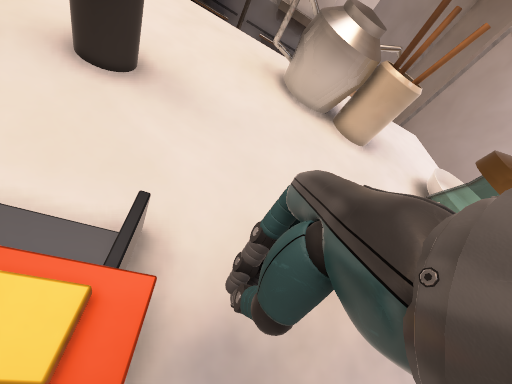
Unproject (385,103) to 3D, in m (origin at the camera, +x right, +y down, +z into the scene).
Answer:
(0.326, -0.223, 0.578)

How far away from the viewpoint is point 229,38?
0.702 meters

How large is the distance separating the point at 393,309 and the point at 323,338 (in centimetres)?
26.1

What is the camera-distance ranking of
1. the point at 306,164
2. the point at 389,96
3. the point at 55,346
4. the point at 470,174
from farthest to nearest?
the point at 470,174 → the point at 389,96 → the point at 306,164 → the point at 55,346

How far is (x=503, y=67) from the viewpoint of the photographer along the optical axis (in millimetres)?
1871

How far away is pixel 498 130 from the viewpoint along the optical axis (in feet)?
5.784

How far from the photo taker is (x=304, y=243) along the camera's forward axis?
3.46 inches

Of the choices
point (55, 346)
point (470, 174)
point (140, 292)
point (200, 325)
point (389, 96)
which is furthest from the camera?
point (470, 174)

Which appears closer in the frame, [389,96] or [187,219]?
[187,219]

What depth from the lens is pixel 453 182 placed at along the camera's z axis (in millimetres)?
743

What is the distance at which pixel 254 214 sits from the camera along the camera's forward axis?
1.080ft

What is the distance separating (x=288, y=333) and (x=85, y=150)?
1.016 ft

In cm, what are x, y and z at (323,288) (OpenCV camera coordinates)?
(2.6, 3.7, 8.7)

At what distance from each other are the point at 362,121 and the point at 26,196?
0.676 m

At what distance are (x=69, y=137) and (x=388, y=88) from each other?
2.111 ft

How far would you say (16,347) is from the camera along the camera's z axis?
0.309 ft

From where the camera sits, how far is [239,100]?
1.654ft

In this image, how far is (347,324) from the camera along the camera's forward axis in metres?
0.293

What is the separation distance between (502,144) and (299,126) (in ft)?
6.841

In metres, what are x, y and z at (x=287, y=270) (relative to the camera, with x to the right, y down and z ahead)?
(0.012, 0.031, 0.089)

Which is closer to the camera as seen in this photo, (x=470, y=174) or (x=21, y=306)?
(x=21, y=306)

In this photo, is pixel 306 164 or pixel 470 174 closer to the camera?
pixel 306 164

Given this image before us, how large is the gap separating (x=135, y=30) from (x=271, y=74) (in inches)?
16.70
